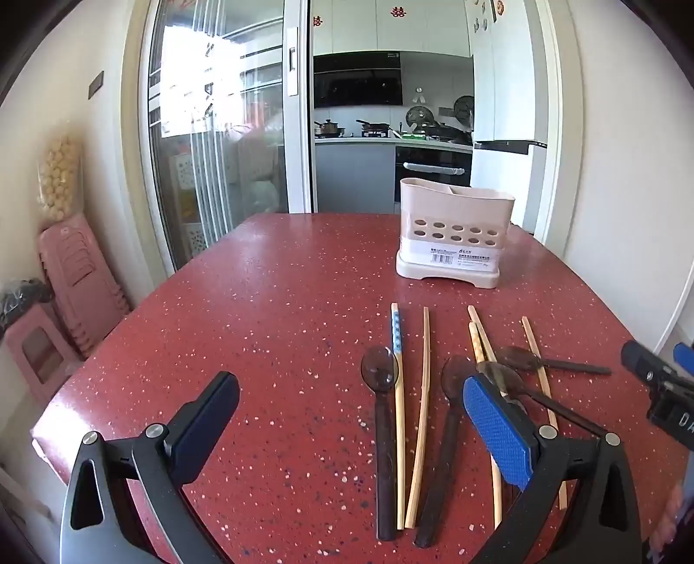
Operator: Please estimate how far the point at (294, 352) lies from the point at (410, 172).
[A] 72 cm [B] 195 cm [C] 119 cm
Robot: [B]
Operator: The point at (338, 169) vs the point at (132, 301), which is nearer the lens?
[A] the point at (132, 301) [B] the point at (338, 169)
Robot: [A]
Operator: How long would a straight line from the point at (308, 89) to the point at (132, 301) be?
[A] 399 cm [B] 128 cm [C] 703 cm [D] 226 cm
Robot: [B]
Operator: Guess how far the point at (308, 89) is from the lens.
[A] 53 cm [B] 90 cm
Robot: [A]
